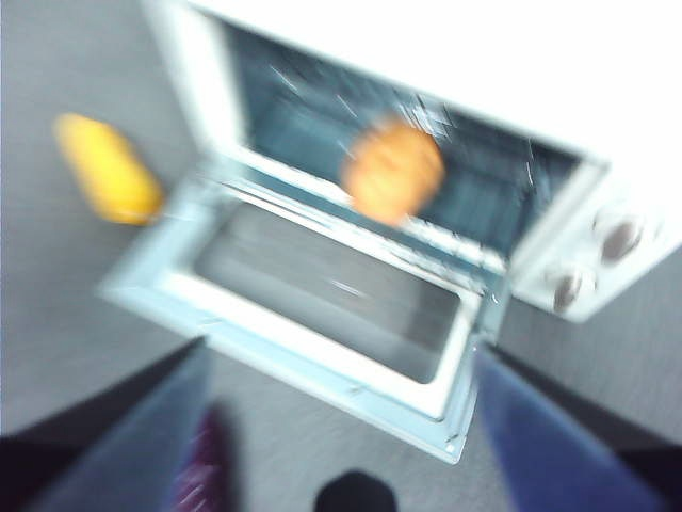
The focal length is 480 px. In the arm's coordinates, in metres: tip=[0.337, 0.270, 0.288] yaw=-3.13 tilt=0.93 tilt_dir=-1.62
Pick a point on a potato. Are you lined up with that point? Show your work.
Potato: at (394, 170)
Spot straight below the gripper: (314, 479)
Error right in the picture ≈ 0.043 m
Error up in the picture ≈ 0.181 m
Picture right, in the arm's axes = (cos(yaw), sin(yaw)) = (cos(-3.13), sin(-3.13)) = (-1.000, -0.012)
Picture up, in the arm's axes = (-sin(yaw), cos(yaw)) = (0.012, -1.000)
Move = error right × picture right + error up × picture up = 0.043 × (-1.000, -0.012) + 0.181 × (0.012, -1.000) = (-0.041, -0.182) m
Goal = tip + move = (0.337, 0.270) + (-0.041, -0.182) = (0.296, 0.088) m
Length of the move = √((-0.041)² + (-0.182)²) = 0.187 m
Lined up (within 0.02 m)? 0.187 ≥ 0.02, so no
